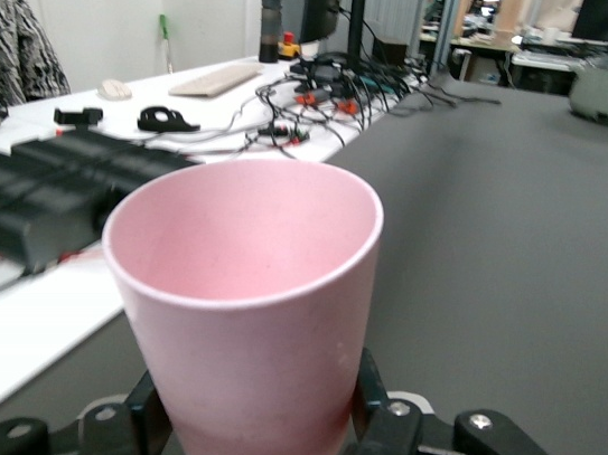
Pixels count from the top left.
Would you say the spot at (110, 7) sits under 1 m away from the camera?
no

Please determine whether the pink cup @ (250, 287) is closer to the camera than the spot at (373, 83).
yes

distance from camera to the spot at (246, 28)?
~2.45 m

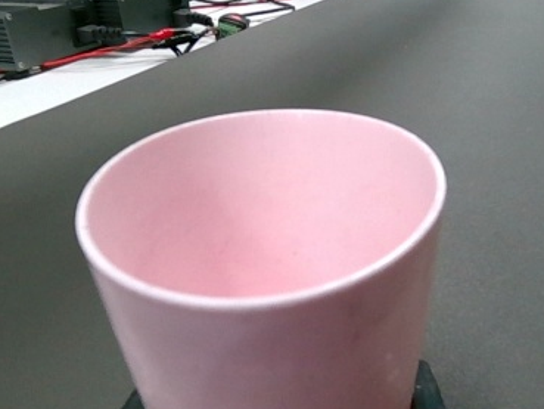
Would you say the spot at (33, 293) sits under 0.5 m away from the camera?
yes

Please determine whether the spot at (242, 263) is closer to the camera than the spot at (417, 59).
yes

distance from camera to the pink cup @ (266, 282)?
~0.16 m

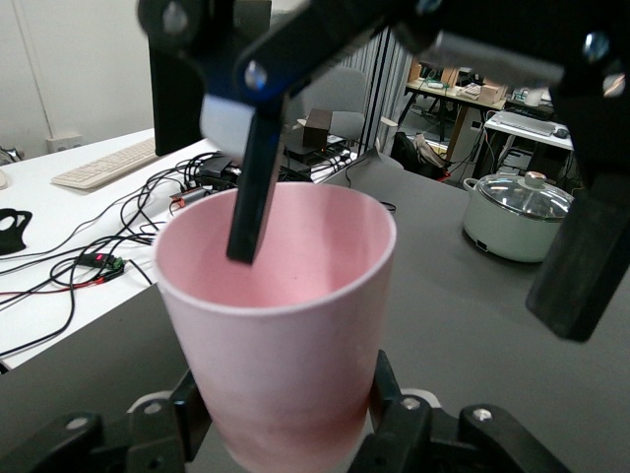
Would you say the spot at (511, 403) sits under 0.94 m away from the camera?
yes

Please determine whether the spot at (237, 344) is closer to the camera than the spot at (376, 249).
yes

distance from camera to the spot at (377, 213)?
~0.12 m

